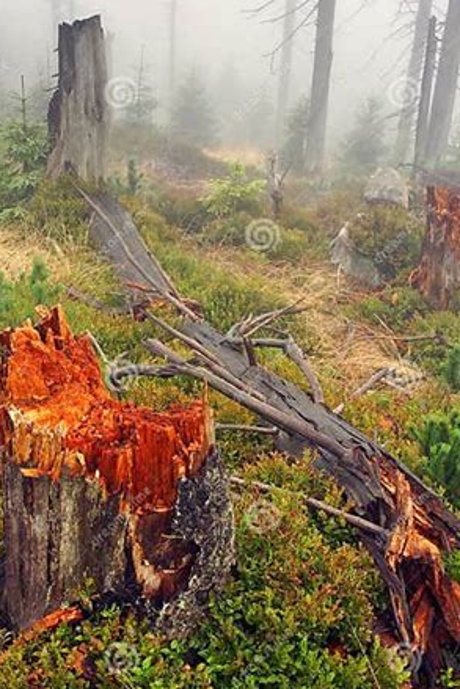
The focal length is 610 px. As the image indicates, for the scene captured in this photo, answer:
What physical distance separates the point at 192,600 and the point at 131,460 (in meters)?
0.66

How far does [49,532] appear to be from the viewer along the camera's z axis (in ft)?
7.51

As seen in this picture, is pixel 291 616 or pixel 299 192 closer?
pixel 291 616

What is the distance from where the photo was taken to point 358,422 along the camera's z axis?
455cm

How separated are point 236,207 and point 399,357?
5497mm

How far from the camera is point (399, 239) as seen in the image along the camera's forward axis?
9763 mm

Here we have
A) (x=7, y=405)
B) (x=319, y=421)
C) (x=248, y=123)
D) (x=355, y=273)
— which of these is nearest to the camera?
(x=7, y=405)

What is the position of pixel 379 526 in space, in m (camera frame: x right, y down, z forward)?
(0.70, 0.85, 3.01)

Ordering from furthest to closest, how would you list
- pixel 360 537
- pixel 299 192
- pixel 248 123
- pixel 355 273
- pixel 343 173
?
pixel 248 123, pixel 343 173, pixel 299 192, pixel 355 273, pixel 360 537

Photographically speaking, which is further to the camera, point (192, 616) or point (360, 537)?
point (360, 537)

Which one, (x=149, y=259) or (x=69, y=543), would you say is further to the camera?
(x=149, y=259)

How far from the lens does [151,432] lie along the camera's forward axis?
2.26 meters

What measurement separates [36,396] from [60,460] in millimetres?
320

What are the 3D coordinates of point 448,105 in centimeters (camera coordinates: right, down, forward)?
(669, -737, 1861)

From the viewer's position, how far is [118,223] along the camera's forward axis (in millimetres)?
8762

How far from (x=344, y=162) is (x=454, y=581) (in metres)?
22.2

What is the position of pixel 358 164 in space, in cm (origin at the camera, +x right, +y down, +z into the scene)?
(491, -695, 2314)

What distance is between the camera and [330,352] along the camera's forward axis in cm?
684

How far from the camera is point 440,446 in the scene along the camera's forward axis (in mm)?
3806

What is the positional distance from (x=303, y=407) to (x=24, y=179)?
286 inches

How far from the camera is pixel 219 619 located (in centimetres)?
251

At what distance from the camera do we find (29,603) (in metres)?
2.44

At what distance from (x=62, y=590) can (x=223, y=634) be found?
66cm
